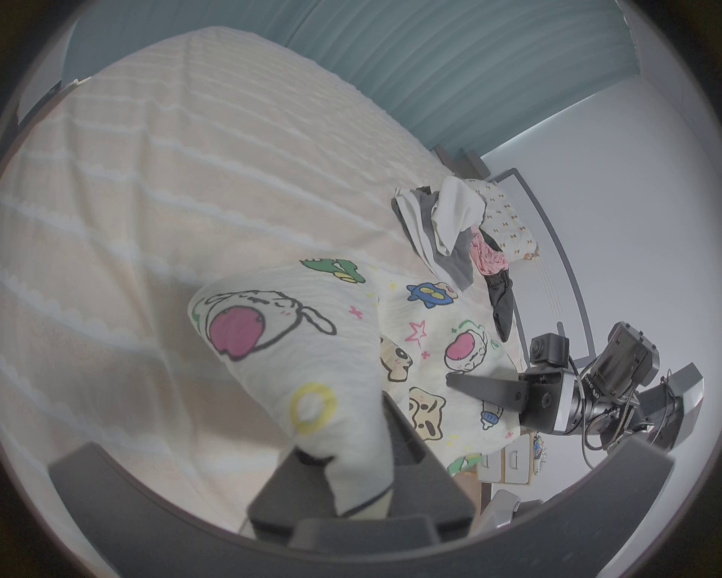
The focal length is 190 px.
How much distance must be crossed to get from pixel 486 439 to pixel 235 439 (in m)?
0.207

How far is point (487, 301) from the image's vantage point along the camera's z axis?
675mm

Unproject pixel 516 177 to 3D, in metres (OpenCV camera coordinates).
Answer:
(1.220, -0.874, 1.139)

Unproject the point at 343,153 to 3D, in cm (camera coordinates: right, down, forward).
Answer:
(-3.7, -29.2, 36.6)

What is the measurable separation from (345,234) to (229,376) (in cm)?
22.9

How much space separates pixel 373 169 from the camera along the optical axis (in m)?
0.424

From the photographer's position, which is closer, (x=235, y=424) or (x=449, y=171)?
(x=235, y=424)

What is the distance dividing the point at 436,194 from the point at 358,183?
0.191 metres

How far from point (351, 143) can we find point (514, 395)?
545 mm

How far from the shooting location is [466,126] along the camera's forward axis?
1144 millimetres

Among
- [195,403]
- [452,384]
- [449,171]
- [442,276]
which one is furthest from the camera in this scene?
[449,171]

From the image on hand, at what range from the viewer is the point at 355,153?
15.71 inches

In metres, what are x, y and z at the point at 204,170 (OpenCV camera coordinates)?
(-0.183, -0.139, 0.167)

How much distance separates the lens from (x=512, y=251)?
100.9cm

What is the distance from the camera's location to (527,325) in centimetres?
100.8

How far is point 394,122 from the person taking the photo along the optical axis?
31.16 inches

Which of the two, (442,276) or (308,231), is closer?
(308,231)

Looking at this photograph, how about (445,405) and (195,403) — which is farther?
(445,405)

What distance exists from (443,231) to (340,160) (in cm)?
27.1

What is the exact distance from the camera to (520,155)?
1110 millimetres

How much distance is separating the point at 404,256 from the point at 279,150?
29.0 centimetres

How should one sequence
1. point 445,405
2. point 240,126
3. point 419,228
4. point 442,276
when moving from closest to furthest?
point 445,405, point 240,126, point 419,228, point 442,276

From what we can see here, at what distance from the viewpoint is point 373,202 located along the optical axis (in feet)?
1.198
